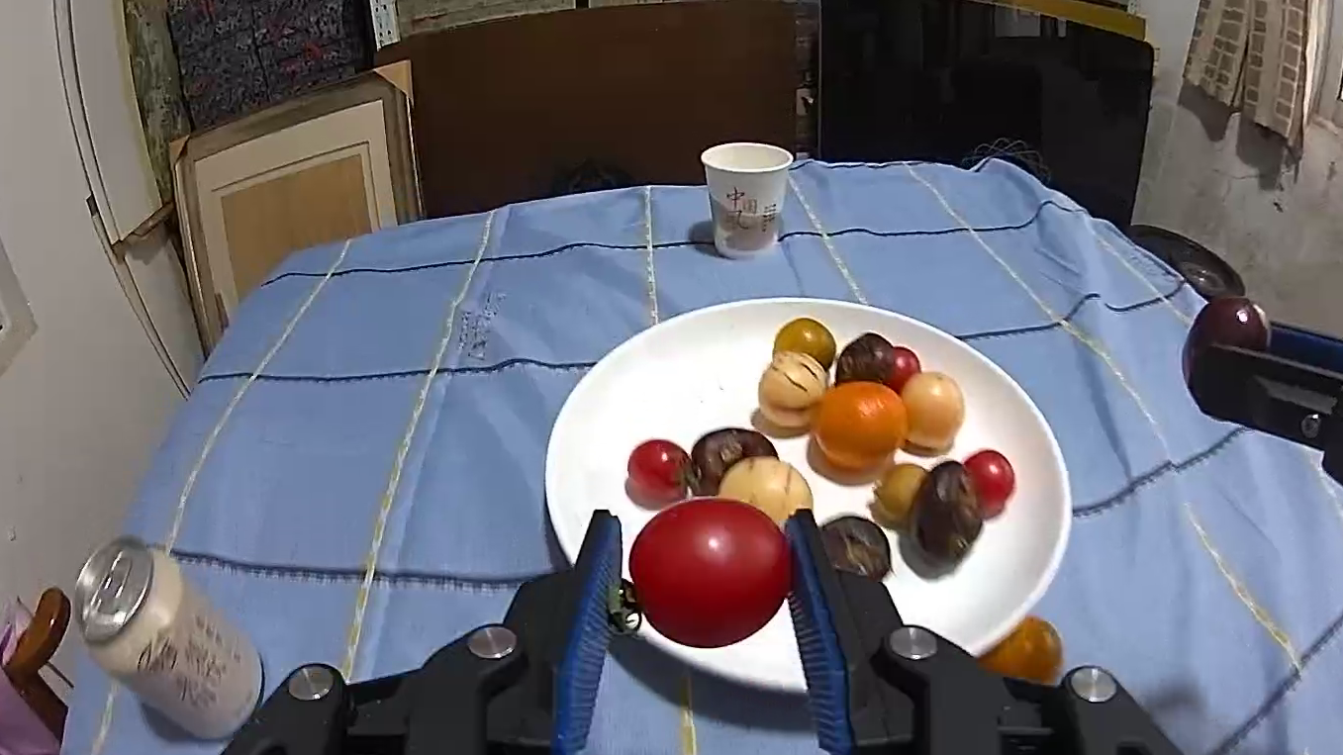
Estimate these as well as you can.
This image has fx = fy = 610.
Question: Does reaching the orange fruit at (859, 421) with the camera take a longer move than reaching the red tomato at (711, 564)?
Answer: yes

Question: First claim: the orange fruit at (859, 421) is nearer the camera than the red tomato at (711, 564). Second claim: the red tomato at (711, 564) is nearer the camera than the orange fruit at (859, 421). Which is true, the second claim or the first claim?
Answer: the second claim

